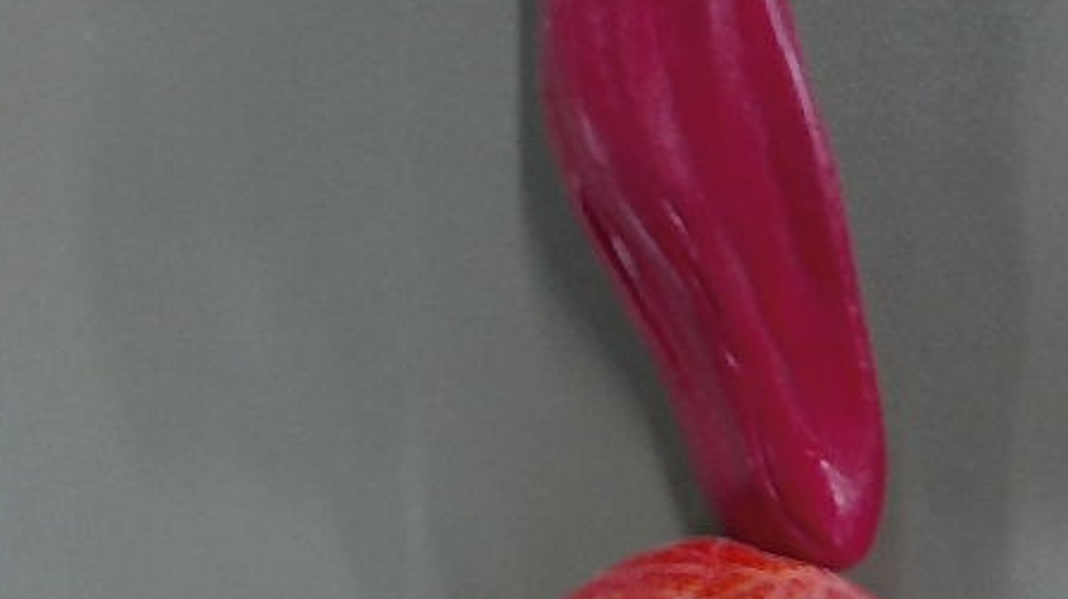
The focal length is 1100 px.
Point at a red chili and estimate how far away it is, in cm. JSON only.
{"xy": [683, 122], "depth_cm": 14.4}
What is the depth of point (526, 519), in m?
0.191
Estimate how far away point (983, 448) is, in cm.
18.1
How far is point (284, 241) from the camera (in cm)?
19.0
